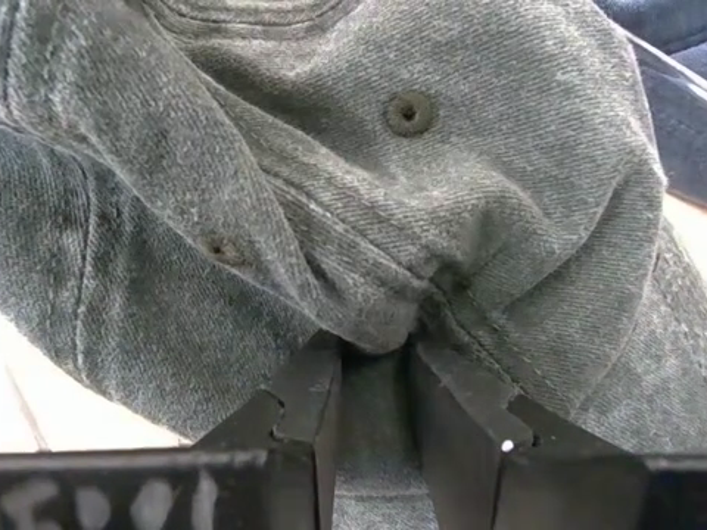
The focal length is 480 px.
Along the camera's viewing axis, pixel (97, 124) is 7 centimetres out.
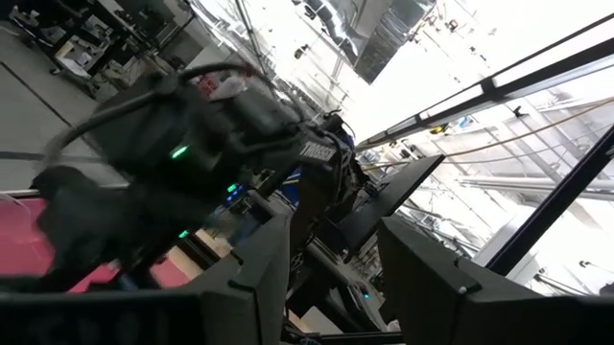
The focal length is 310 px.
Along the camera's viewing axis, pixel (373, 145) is 453 centimetres out.
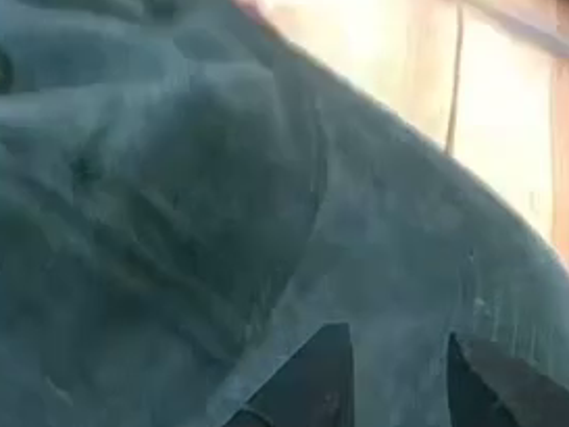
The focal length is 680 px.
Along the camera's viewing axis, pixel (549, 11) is 25 centimetres out.
